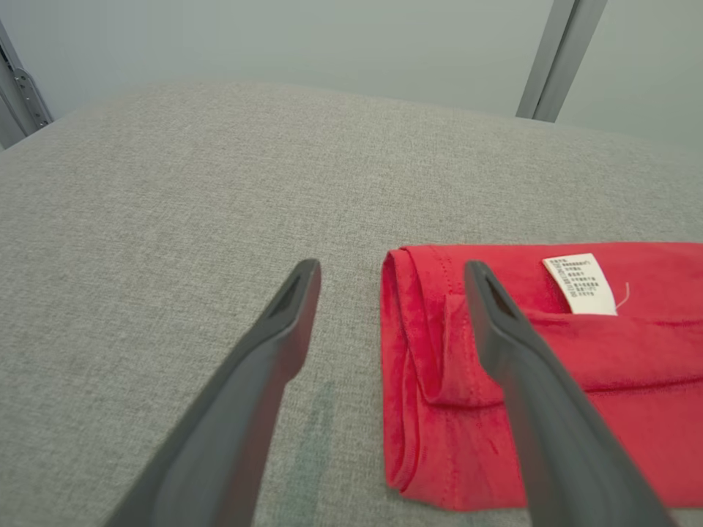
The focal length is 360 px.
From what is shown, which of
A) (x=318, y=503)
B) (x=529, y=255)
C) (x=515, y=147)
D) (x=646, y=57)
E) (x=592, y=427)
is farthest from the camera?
(x=646, y=57)

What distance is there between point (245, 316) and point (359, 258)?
0.063 meters

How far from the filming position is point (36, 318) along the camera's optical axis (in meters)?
0.166

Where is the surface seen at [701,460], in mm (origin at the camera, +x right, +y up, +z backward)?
(133, -76, -121)

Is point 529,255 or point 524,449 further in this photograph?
point 529,255

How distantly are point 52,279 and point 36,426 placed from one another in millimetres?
74

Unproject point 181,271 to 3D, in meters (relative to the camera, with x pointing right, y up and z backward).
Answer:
(-0.083, -0.004, -0.183)

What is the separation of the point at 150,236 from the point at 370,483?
0.539 feet

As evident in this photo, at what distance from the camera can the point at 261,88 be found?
1.195ft

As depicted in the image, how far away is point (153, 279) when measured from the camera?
18.0cm

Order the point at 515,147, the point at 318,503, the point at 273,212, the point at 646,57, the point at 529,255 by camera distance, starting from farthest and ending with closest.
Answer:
1. the point at 646,57
2. the point at 515,147
3. the point at 273,212
4. the point at 529,255
5. the point at 318,503

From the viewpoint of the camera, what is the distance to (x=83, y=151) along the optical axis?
0.265 metres

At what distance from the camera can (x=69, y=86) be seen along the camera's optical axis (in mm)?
729

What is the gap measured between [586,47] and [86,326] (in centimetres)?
71.4

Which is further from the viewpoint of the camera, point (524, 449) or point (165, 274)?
point (165, 274)

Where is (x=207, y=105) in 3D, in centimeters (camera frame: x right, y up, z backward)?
(-12.7, 14.1, -32.3)

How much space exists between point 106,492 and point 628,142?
17.74 inches

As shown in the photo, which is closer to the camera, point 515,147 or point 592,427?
point 592,427

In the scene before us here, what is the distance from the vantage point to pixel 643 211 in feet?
0.736

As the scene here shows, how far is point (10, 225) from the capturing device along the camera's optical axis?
0.209 metres

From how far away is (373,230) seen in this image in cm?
20.4

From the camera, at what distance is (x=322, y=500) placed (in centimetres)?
12.2

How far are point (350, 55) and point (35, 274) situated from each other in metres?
0.568
